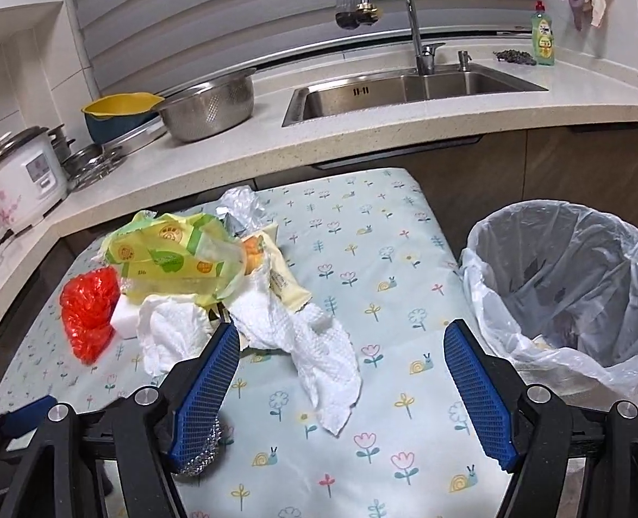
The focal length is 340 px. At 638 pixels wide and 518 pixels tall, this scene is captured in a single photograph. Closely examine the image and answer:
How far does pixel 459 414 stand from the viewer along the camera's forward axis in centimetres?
20.3

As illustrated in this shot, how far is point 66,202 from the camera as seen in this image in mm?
695

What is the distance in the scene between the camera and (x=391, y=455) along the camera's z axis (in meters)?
0.20

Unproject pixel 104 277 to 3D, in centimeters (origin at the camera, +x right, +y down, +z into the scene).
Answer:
(-29.3, 2.9, 39.3)

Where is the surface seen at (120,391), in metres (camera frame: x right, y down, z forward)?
(-0.210, 0.141, 0.290)

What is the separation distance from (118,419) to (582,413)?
12.5 cm

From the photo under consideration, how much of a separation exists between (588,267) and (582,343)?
4.80 inches

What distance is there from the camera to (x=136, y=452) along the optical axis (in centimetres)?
5.9

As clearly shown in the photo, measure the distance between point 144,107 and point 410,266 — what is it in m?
1.04

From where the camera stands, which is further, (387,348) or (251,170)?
(251,170)

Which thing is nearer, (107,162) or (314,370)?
(314,370)

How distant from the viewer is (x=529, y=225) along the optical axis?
0.36m

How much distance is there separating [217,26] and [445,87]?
2.473ft

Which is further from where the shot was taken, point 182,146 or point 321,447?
point 182,146

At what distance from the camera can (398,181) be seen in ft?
1.57

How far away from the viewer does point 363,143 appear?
51.5 centimetres

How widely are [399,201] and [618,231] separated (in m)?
0.30

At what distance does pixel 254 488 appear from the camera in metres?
0.20

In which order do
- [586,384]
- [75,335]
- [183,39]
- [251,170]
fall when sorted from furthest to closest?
1. [183,39]
2. [251,170]
3. [75,335]
4. [586,384]

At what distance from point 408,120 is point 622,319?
43.5 centimetres

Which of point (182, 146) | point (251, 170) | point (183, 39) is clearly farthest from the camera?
point (183, 39)

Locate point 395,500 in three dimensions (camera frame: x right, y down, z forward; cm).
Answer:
(4.5, 15.4, 16.9)

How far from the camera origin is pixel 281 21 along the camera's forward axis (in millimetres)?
873
